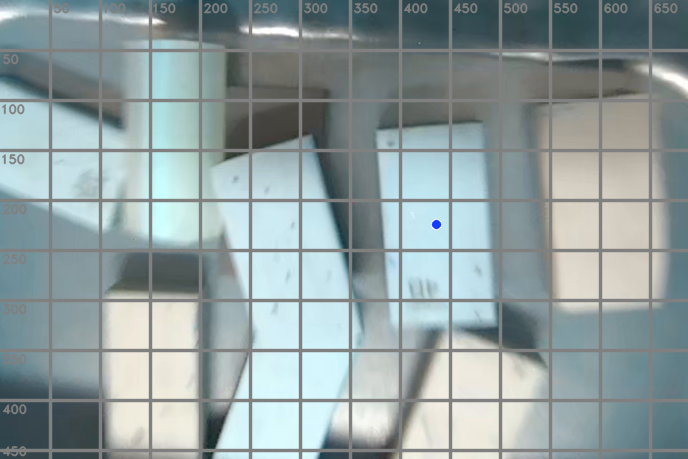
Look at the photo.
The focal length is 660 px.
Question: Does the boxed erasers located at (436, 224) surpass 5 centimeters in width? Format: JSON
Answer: {"result": false}

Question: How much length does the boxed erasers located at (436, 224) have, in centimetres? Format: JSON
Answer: {"result_cm": 4.5}

